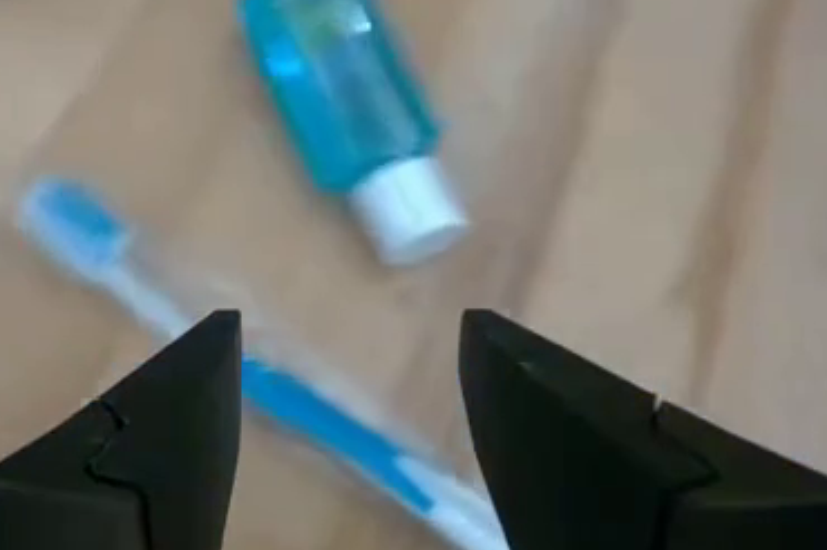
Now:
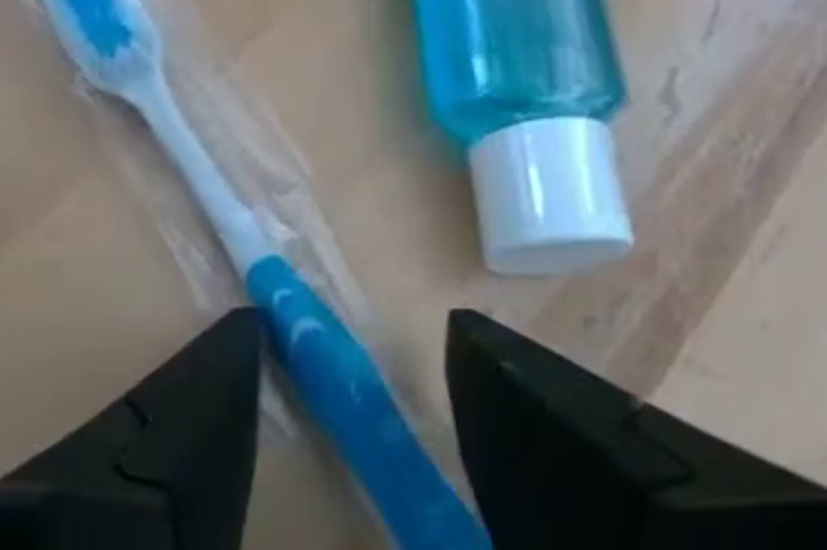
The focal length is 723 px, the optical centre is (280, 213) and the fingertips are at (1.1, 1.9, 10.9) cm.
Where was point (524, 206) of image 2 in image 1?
[398, 222]
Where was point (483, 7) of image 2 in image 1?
[335, 110]
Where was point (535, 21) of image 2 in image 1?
[367, 109]
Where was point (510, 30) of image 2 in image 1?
[355, 120]
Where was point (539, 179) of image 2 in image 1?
[401, 203]
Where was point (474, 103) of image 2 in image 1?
[351, 170]
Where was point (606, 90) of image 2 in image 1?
[423, 136]
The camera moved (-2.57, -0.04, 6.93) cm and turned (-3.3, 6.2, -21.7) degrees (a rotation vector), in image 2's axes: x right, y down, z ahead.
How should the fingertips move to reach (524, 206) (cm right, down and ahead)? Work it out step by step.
Same point in image 1: (398, 222)
Lens distortion: small
Without the rotation = (398, 222) rotated by (3.3, -6.2, 21.7) degrees = (317, 209)
Parallax in x = 317 - 524 = -207 px
Pixels from centre = 317 - 280 = 37 px
Depth = (focal length × move right - pixels from centre × move ahead) / parallax = (723 × (-2.57) - 37 × 6.93) / (-207) = (-1858.11 - 256.41) / (-207) = -2114.52 / (-207) = 10.2 cm
Right of the camera = (x - centre x) × depth / focal length = (524 - 280) × 10.2 / 723 = 3.4 cm
Down from the camera = (y - centre y) × depth / focal length = (206 - 213) × 10.2 / 723 = -0.1 cm
Offset = (right, down, depth) - fingertips = (3.4, -0.1, 10.2) - (1.1, 1.9, 10.9) = (2.3, -2.0, -0.7) cm
Between the fingers? no
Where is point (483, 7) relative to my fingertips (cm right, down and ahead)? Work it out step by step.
Same point in image 1: (335, 110)
Lens distortion: small
Without the rotation = (335, 110) rotated by (3.3, -6.2, 21.7) degrees = (301, 82)
Parallax in x = 301 - 483 = -182 px
Pixels from centre = 301 - 280 = 21 px
Depth = (focal length × move right - pixels from centre × move ahead) / parallax = (723 × (-2.57) - 21 × 6.93) / (-182) = (-1858.11 - 145.53) / (-182) = -2003.64 / (-182) = 11.0 cm
Right of the camera = (x - centre x) × depth / focal length = (483 - 280) × 11.0 / 723 = 3.1 cm
Down from the camera = (y - centre y) × depth / focal length = (7 - 213) × 11.0 / 723 = -3.1 cm
Offset = (right, down, depth) - fingertips = (3.1, -3.1, 11.0) - (1.1, 1.9, 10.9) = (2.0, -5.0, 0.1) cm
Between the fingers? no
